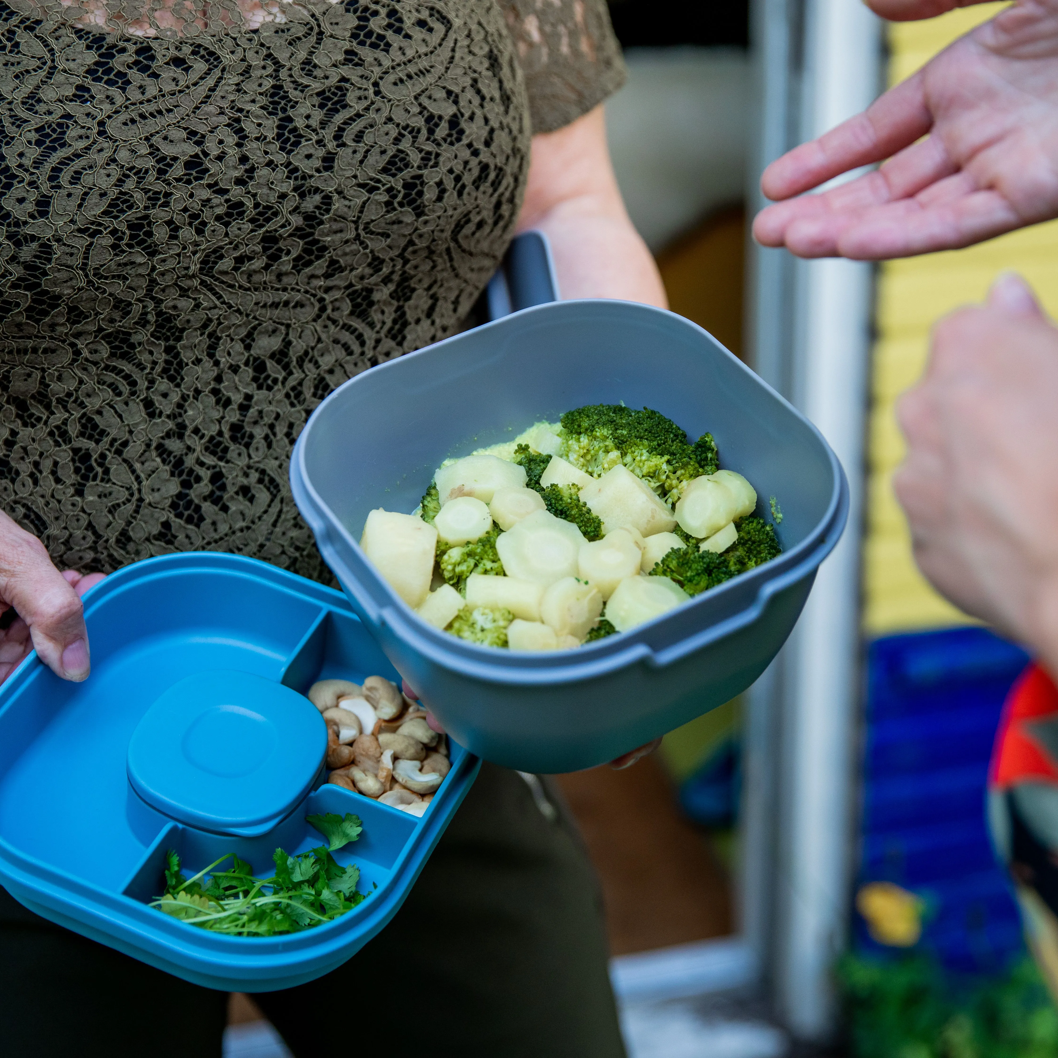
[request] What's the actual width across the blue round container lid at (227, 752), in centimetres?
[reply] 7.3
[request] What's the depth to the fresh cilantro sprig at (268, 897), in centimetres?
[reply] 55.8
[request] So how far away from us is the blue round container lid at (227, 752) in this picture, in centimetres?
[reply] 58.0
[request] If you measured the broccoli floret at (636, 446) with a tape, what would you get along its longest side, in centimetres?
[reply] 6.4
